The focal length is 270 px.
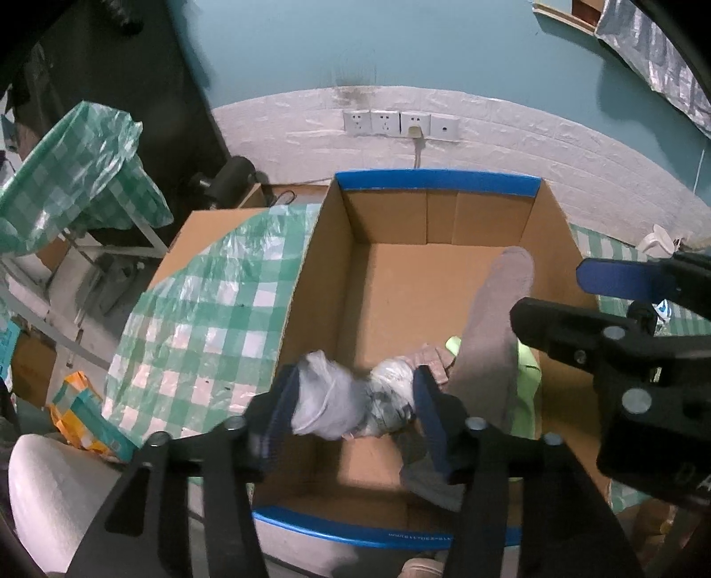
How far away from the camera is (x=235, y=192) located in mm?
820

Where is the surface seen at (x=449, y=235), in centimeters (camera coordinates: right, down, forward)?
(11.5, -7.7, 30.8)

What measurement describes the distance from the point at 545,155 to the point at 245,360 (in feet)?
2.888

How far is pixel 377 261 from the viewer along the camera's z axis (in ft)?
1.068

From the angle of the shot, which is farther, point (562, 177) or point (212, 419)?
point (562, 177)

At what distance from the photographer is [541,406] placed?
0.204m

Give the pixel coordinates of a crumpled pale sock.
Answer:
(329, 400)

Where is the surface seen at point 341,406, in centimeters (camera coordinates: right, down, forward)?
(-0.8, 6.7, 16.2)

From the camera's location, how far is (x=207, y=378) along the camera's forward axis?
28.8cm

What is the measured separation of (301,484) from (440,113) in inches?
32.21

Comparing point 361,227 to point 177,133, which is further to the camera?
point 177,133

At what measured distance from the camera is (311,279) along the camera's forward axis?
0.217 metres

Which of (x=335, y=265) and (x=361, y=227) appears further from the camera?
(x=361, y=227)

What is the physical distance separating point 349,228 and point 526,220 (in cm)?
21.0

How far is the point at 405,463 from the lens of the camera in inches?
8.24

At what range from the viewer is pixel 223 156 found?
853 millimetres

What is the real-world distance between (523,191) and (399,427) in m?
0.257

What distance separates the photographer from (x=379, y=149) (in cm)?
75.1
